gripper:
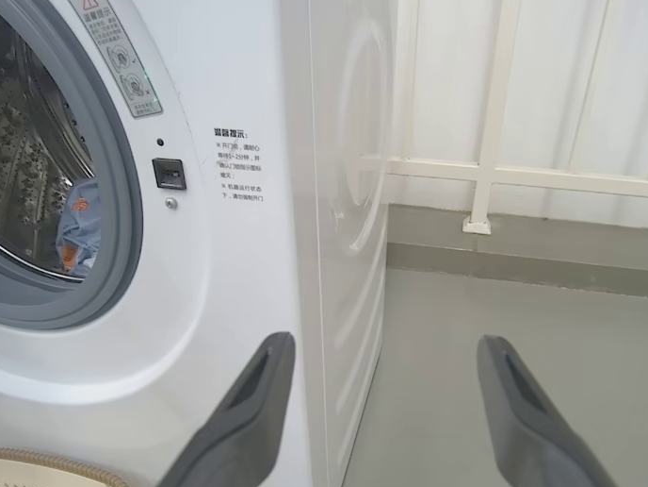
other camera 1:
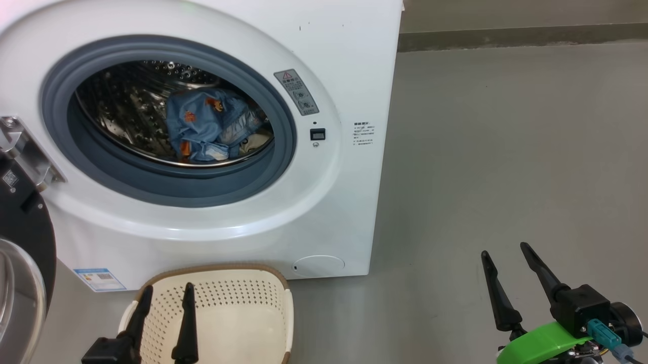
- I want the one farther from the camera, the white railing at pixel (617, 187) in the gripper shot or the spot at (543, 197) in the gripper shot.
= spot at (543, 197) in the gripper shot
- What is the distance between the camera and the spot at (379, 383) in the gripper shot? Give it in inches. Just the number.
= 30.2
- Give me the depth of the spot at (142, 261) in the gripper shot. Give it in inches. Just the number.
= 15.4
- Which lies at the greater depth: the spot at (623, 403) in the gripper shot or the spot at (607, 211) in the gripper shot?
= spot at (607, 211) in the gripper shot
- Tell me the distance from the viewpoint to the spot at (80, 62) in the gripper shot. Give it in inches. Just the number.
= 12.8
